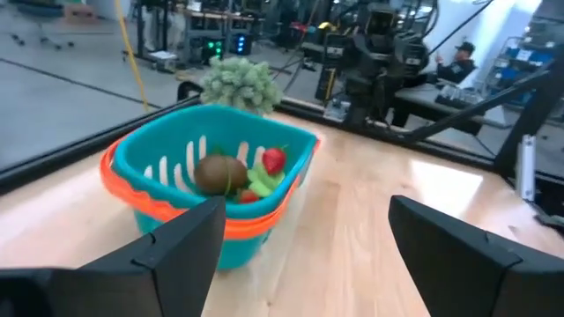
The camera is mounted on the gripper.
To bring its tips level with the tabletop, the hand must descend 164 millimeters.
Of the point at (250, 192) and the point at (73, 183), the point at (250, 192) is higher.
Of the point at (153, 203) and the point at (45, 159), the point at (153, 203) is higher.
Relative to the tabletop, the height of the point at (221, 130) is 59 millimeters.
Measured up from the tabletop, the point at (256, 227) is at 85 millimeters.
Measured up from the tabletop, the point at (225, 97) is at 77 millimeters.
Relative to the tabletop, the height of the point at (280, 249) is 0 millimeters.
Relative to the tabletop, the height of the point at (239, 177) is 33 millimeters.
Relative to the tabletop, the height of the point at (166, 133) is 83 millimeters.
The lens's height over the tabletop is 229 millimeters.
